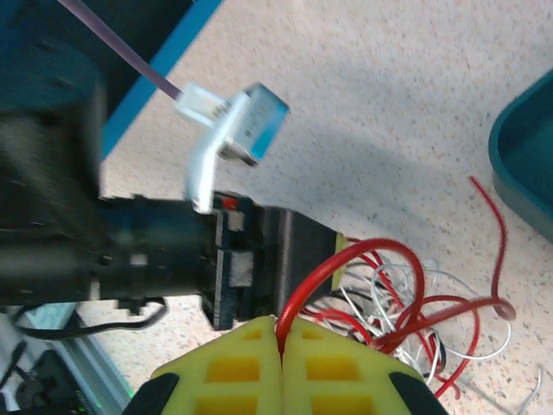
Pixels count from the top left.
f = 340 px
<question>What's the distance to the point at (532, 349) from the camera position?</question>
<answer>About 24.7 cm.</answer>
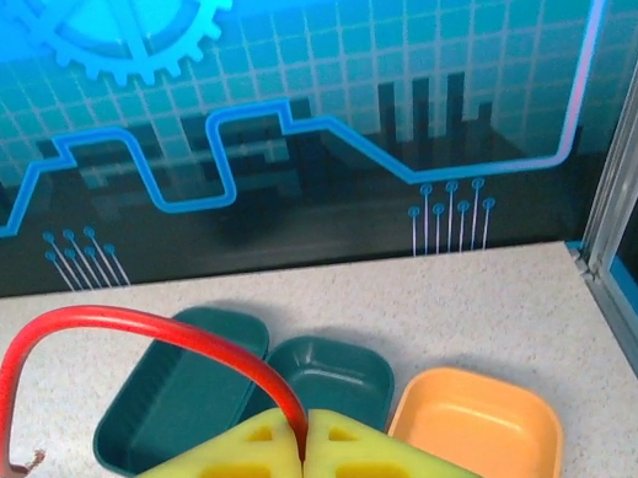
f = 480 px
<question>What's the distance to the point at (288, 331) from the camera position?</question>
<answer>About 71.3 cm.</answer>
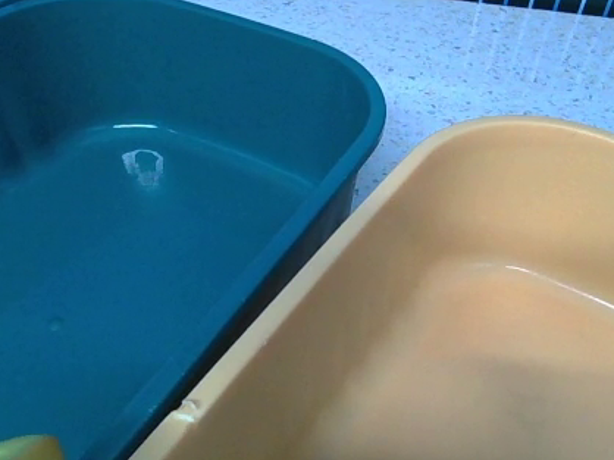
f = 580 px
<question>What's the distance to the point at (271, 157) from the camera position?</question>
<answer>About 26.0 cm.</answer>
